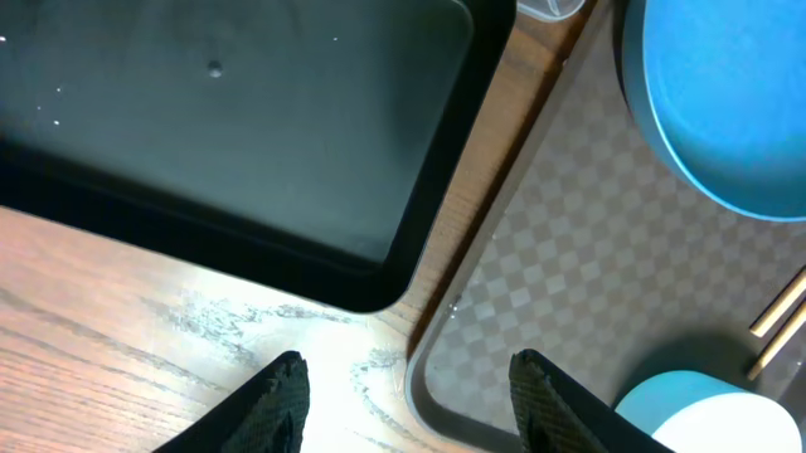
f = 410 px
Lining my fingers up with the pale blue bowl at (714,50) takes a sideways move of 18.8 centimeters right.
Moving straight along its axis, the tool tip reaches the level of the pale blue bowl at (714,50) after 19.8 centimeters.
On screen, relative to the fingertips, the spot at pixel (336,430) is lower.
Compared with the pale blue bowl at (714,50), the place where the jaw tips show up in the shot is lower.
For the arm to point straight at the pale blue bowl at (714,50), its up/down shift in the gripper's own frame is 6.0 centimeters up.
